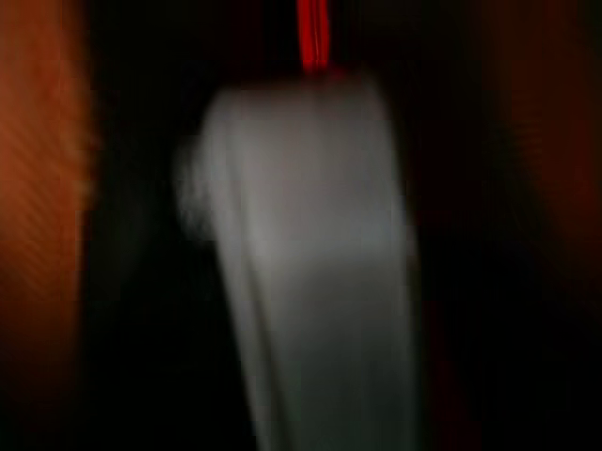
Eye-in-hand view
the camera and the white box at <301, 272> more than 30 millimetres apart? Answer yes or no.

Yes

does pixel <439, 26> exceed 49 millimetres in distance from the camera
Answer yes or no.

Yes

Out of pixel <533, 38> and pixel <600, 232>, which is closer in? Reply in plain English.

Looks like pixel <533, 38>.

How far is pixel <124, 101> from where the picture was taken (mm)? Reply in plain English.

Pixel <124, 101> sits about 52 millimetres away.

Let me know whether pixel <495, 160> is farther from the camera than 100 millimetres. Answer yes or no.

No

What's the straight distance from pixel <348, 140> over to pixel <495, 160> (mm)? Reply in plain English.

About 25 millimetres, straight-line.

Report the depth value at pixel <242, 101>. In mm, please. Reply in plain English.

It's about 64 millimetres away.

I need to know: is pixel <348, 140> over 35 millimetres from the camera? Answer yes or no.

Yes

